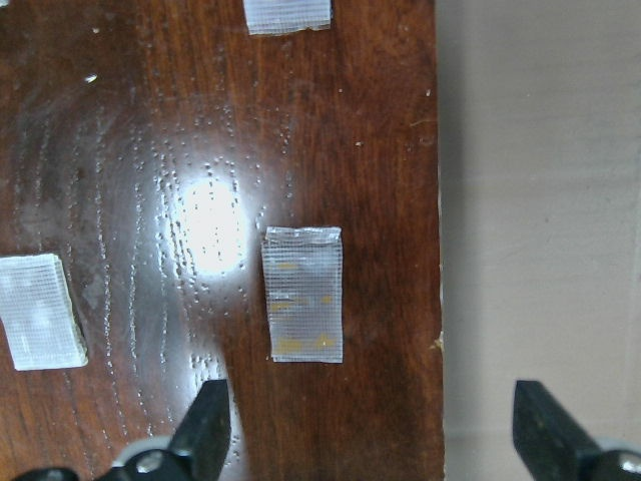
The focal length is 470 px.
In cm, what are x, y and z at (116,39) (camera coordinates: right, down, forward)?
(-7.8, -7.4, 17.3)

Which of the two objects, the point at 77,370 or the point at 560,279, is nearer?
the point at 77,370

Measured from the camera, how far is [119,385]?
0.683 feet

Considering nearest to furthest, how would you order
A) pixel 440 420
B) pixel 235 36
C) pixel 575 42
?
pixel 235 36, pixel 440 420, pixel 575 42

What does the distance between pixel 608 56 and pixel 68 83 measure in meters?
0.374

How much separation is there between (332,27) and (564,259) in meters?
0.321

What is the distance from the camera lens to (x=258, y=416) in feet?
0.692

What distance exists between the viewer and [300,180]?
18.5 centimetres

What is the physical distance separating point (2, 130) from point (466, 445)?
444 mm

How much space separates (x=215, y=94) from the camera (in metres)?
0.177

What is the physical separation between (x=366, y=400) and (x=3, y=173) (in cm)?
17.7

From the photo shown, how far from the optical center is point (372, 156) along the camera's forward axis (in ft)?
0.598

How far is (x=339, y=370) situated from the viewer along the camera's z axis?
0.205m

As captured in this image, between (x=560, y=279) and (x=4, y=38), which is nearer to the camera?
(x=4, y=38)

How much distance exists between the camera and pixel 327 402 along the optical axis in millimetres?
209

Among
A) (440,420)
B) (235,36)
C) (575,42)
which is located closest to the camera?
(235,36)

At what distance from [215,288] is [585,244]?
334mm

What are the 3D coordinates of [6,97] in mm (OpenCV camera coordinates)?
(-124, -54, 179)

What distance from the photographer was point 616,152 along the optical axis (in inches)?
14.93

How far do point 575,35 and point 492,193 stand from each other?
13.3cm

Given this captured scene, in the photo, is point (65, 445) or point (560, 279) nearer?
point (65, 445)

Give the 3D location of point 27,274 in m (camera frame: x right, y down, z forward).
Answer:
(-0.125, 0.014, 0.194)

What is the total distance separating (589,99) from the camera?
1.211ft
